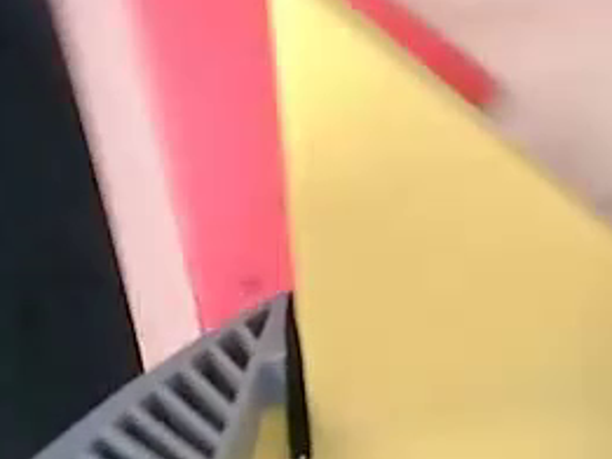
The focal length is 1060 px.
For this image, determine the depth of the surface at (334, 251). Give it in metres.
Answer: Around 0.123 metres
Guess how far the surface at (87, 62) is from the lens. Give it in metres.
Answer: Around 0.152 metres
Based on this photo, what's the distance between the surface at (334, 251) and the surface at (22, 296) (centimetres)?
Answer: Around 6.5 centimetres
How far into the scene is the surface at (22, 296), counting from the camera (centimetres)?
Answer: Around 16.8 centimetres
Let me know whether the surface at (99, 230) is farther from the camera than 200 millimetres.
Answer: No
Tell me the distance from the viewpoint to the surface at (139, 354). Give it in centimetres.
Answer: Around 17.2 centimetres
